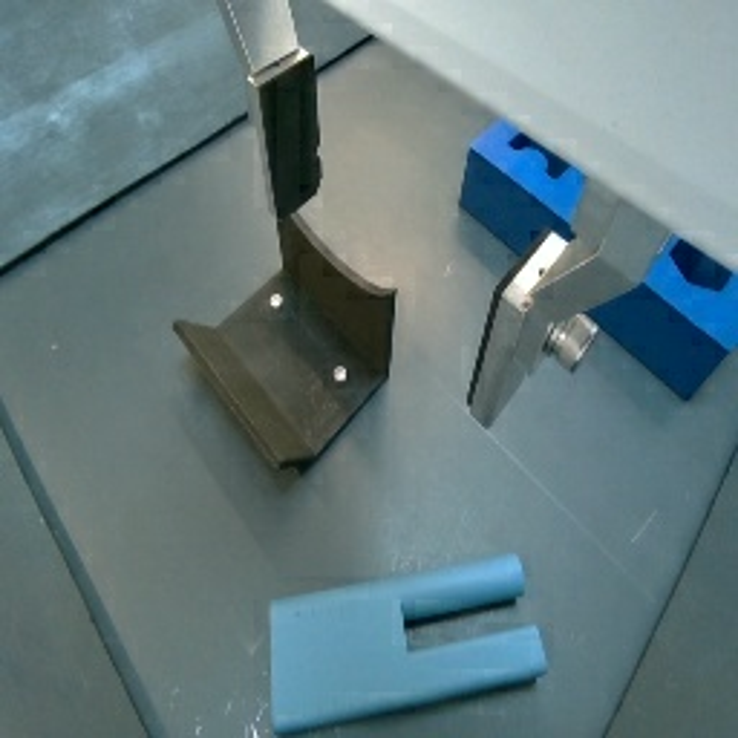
Which is closest to the camera between point (364,575) and the dark fixture seen at (289,361)?
=> point (364,575)
Say which is more distant from the camera: point (491,641) or point (21,220).
=> point (21,220)
How much extra depth does point (364,76) have over point (376,165) (centimetres)? Leave out the unit.
=> 7.2
I want to know how far the dark fixture seen at (289,361) is from point (491,641). In centimetres, please. Leave out the unit.
=> 19.8
Could you work out the distance between point (364,76) and point (21,220) (centimetres)? Leave out the unit.
=> 37.1
Point (30,36) — depth (centimetres)? Leave out the unit.
=> 39.3
